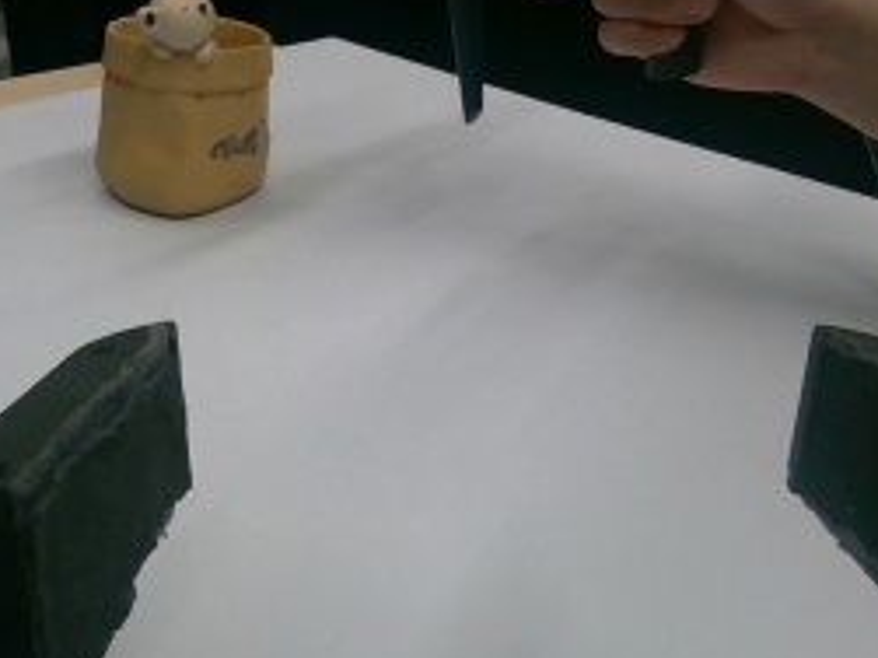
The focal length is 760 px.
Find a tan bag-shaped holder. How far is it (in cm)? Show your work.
Pixel: (183, 110)
Edge pixels: (101, 113), (269, 120)
Apparent size = sqrt((269 - 101)^2 + (120 - 113)^2) = 168 px
Actual size: about 7.6 cm
Depth = focal length * actual size / apparent size = 760 * 7.6 / 168 = 34.4 cm
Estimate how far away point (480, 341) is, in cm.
31.5
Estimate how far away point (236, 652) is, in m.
0.183
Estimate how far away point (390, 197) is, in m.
0.422
